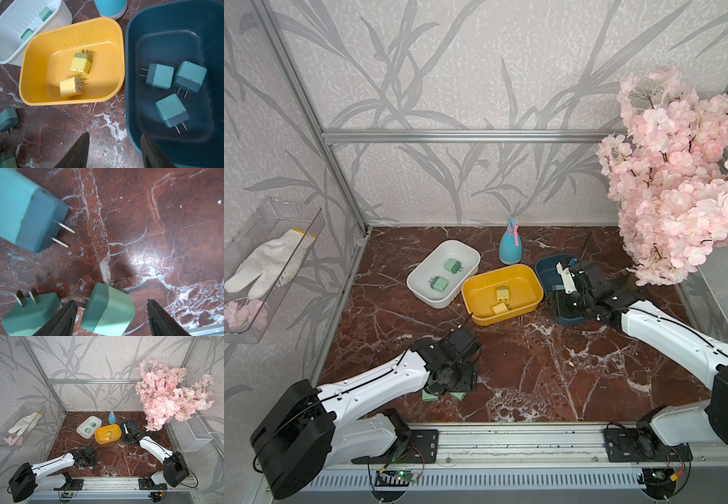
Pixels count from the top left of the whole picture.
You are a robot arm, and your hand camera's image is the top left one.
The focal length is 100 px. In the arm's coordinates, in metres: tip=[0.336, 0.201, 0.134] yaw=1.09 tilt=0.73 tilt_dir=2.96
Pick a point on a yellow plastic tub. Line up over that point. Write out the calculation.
Yellow plastic tub: pixel (99, 44)
Spot straight below the gripper: (124, 125)
Offset right in the image ~ -0.076 m
Offset up in the image ~ 0.180 m
Image right, in the arm's axes = (cos(yaw), sin(yaw)) = (cos(1.09), sin(1.09)) = (0.462, 0.887)
Image up, in the arm's axes = (-sin(yaw), cos(yaw)) = (-0.887, 0.462)
Move = offset right * image right + offset up * image up = -0.076 * (0.462, 0.887) + 0.180 * (-0.887, 0.462) = (-0.195, 0.016) m
New position = tip + move = (0.336, 0.201) + (-0.195, 0.016) = (0.141, 0.217) m
Length of the move = sqrt((-0.195)**2 + 0.016**2) = 0.196 m
Lined up to begin with (within 0.02 m)? 0.196 >= 0.02, so no
